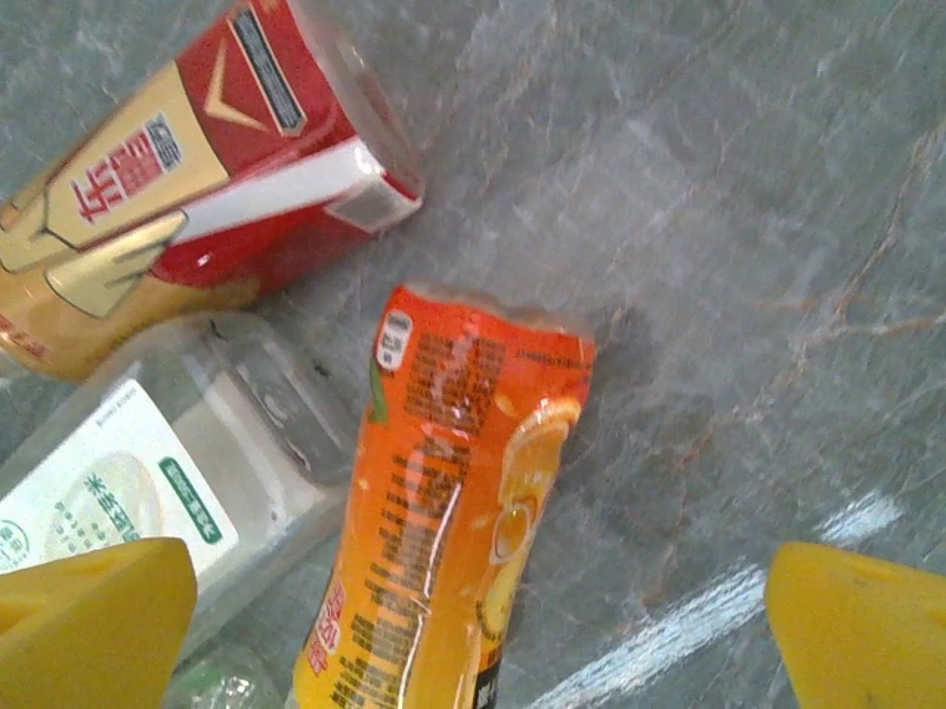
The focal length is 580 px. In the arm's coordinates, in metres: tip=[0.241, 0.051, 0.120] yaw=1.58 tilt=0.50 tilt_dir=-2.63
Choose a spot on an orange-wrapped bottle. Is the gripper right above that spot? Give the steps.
Orange-wrapped bottle: pixel (445, 533)
Where the gripper would land: (539, 479)
Error right in the picture: about -0.022 m
Error up in the picture: about -0.013 m
Picture right, in the arm's axes = (cos(yaw), sin(yaw)) = (cos(1.58), sin(1.58)) = (-0.009, 1.000)
Picture up, in the arm's axes = (-sin(yaw), cos(yaw)) = (-1.000, -0.009)
Move = error right * picture right + error up * picture up = -0.022 * (-0.009, 1.000) + (-0.013) * (-1.000, -0.009) = (0.013, -0.022) m
Goal = tip + move = (0.241, 0.051) + (0.013, -0.022) = (0.254, 0.029) m
Distance to move = sqrt(0.013^2 + (-0.022)^2) = 0.026 m
Lined up (within 0.02 m)? 0.026 >= 0.02, so no
